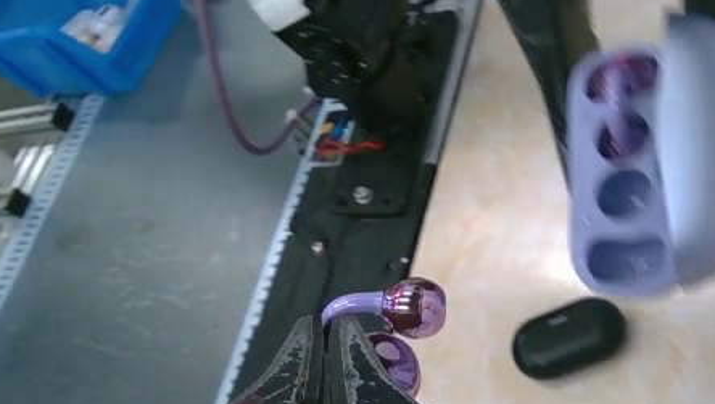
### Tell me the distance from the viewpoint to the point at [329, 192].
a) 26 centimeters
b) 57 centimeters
b) 57 centimeters

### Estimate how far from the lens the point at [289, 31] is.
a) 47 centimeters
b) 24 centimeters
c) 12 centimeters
a) 47 centimeters

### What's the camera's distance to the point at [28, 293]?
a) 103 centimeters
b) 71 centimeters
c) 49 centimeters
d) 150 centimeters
b) 71 centimeters

